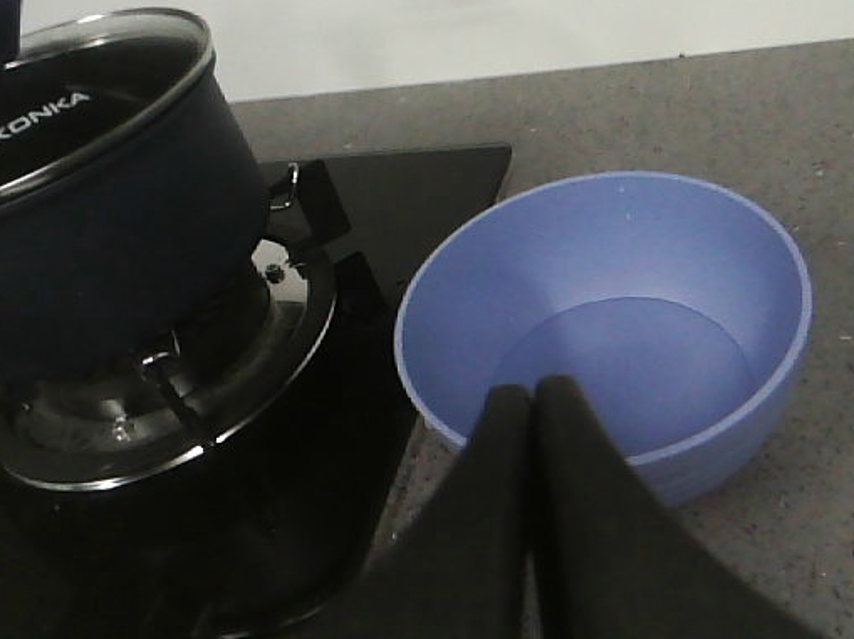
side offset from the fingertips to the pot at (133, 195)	Left by 15 centimeters.
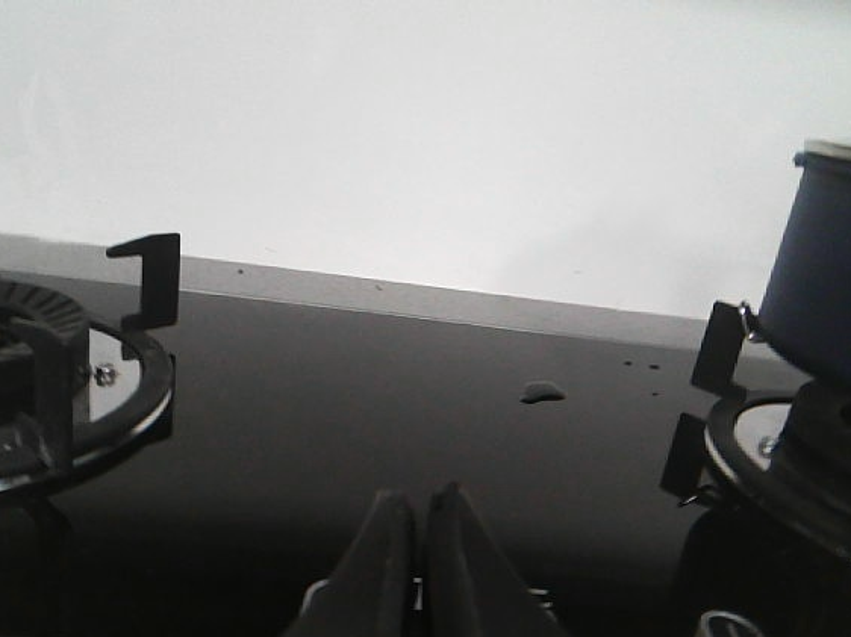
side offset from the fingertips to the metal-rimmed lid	Right by 17 centimeters.
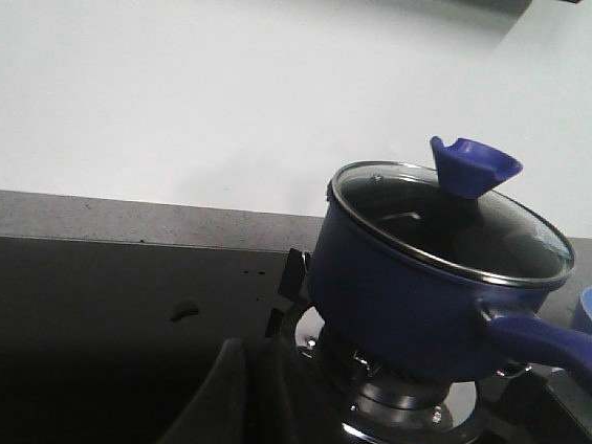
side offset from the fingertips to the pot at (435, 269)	Right by 10 centimeters.
